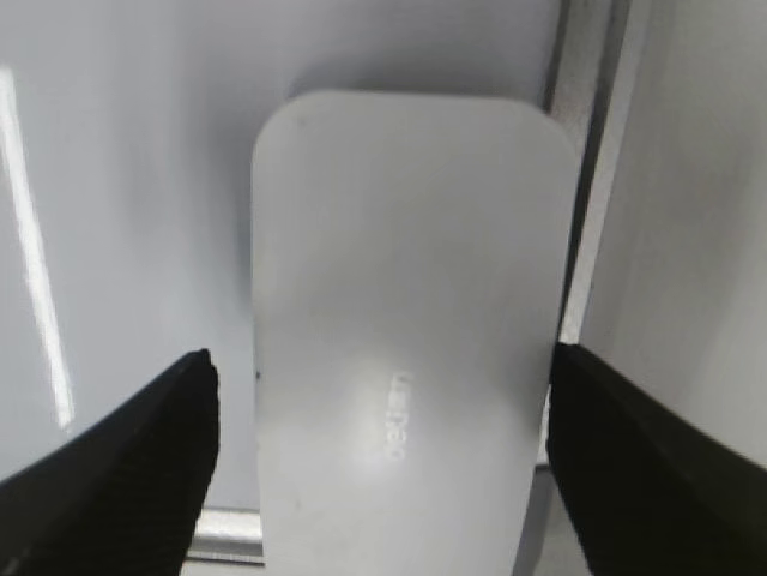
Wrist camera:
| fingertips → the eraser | 2 cm |
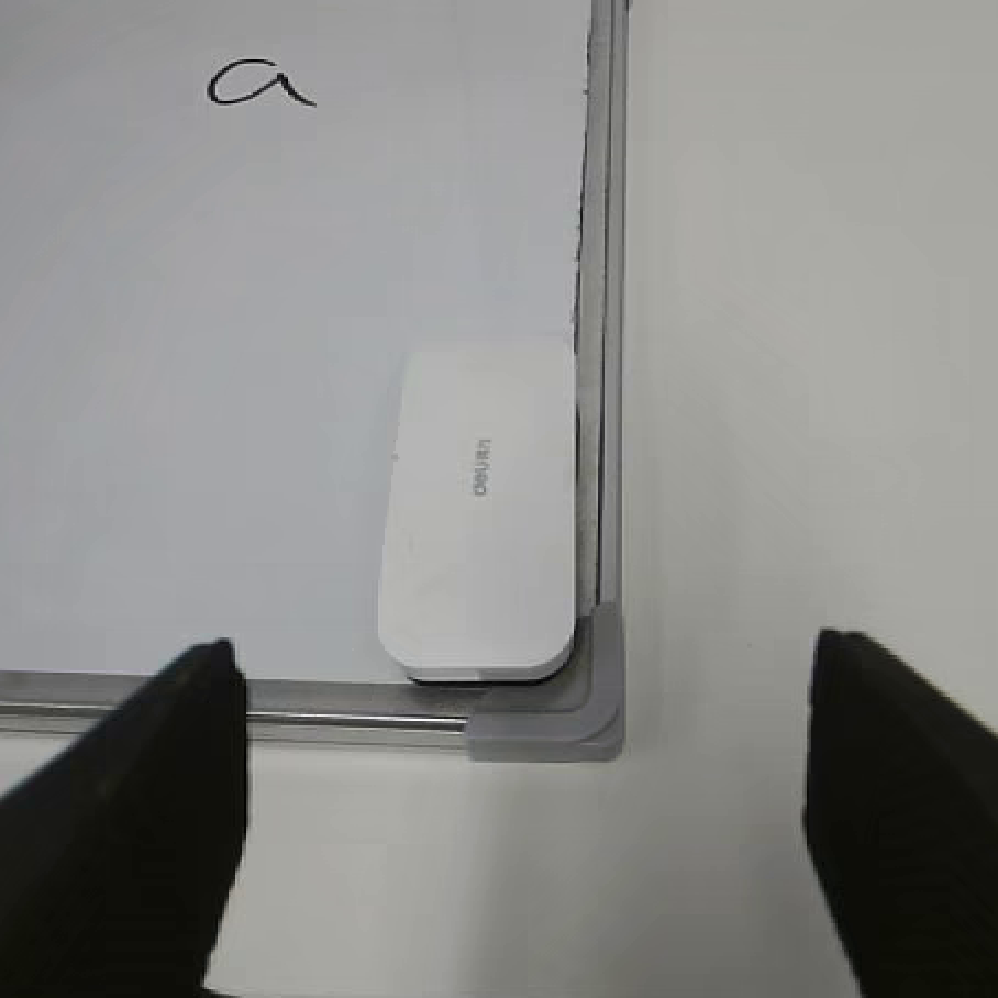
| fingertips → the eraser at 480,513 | 23 cm |
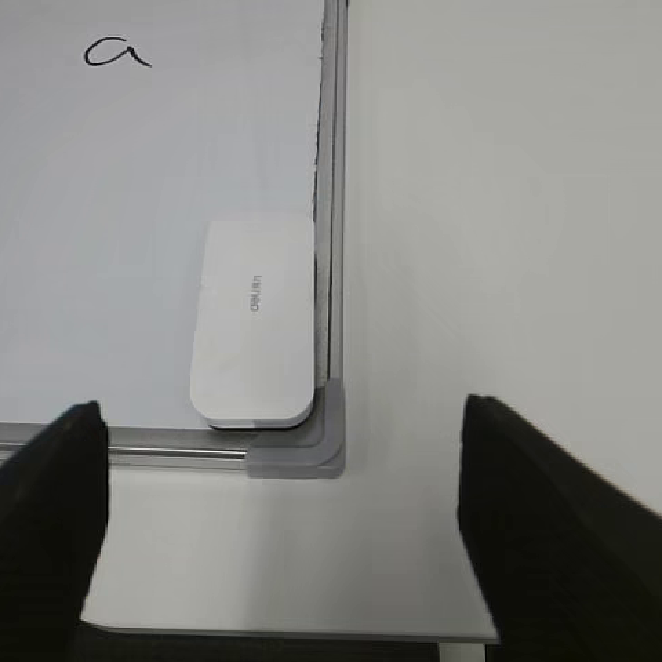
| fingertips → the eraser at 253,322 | 23 cm |
